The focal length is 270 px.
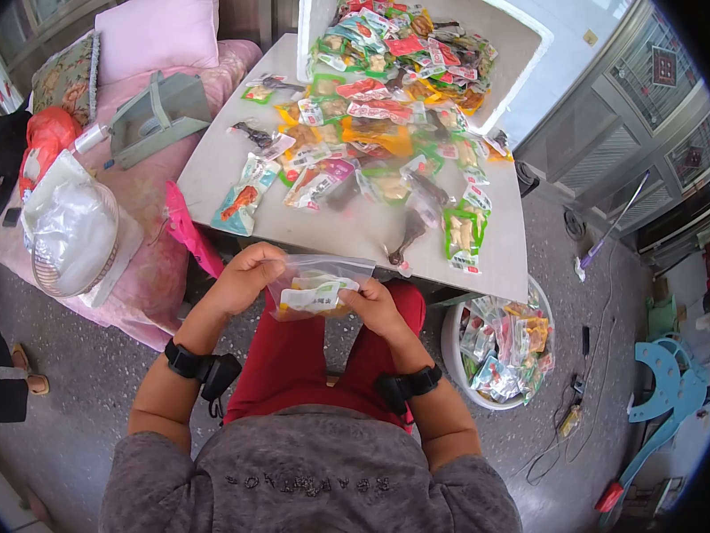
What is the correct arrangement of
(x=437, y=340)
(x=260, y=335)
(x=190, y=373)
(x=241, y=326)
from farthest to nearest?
(x=437, y=340) → (x=241, y=326) → (x=260, y=335) → (x=190, y=373)

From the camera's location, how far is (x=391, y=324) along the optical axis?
367 mm

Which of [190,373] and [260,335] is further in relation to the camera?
[260,335]

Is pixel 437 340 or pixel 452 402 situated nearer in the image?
pixel 452 402

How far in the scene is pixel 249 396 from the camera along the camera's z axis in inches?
16.50

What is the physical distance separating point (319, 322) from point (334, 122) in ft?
1.393

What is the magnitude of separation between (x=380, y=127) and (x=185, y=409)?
60.9 centimetres

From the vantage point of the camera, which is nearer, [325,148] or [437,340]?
[325,148]

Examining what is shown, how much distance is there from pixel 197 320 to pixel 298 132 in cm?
42.2

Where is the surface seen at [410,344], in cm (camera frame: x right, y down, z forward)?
(8.0, 11.0, 36.7)

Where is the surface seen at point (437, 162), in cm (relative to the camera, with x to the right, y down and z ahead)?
(19.0, -23.3, 56.2)

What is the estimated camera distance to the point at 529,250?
1151mm

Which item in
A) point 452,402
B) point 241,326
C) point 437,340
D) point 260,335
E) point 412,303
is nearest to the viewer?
point 452,402

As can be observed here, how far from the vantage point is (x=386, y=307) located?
36.8cm

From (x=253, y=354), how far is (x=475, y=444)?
401mm

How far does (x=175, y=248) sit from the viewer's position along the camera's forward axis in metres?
0.544

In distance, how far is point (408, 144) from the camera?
0.544 m

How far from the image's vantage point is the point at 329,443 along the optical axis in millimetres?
228

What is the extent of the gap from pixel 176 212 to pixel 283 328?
0.988ft

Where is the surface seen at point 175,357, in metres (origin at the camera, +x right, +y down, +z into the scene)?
(-0.213, 0.110, 0.260)

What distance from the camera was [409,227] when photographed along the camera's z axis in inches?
19.55

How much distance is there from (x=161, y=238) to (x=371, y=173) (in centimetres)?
48.1

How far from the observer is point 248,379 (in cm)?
43.2
